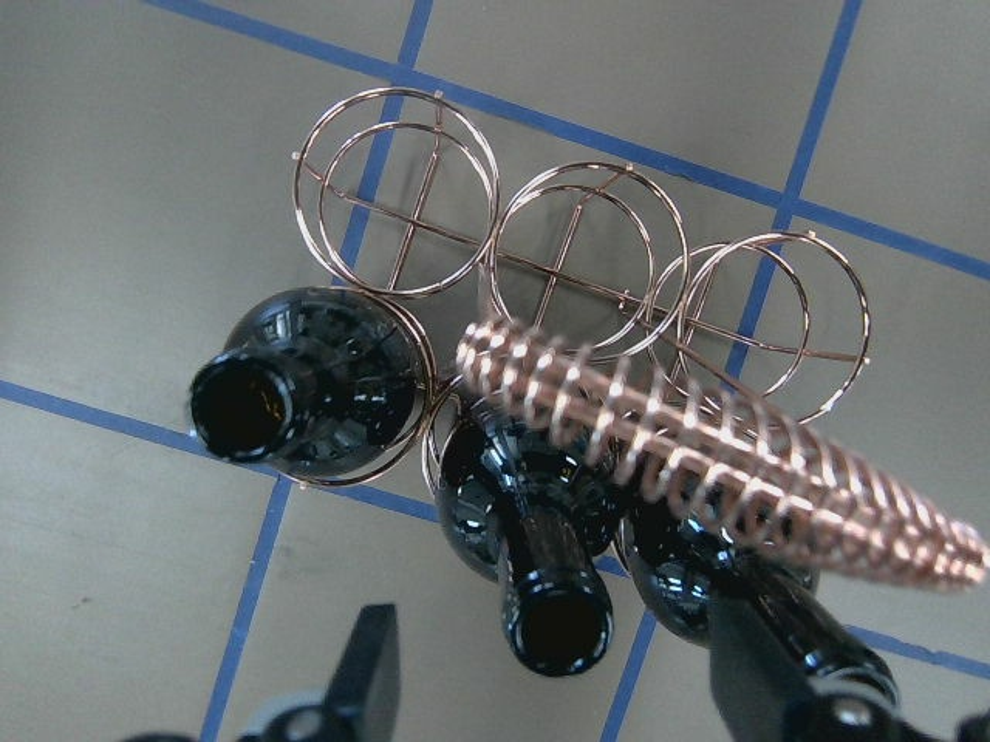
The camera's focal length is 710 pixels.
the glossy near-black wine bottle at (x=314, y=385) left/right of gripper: left
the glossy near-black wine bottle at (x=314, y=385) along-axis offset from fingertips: 3cm
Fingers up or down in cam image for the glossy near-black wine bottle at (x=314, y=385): up
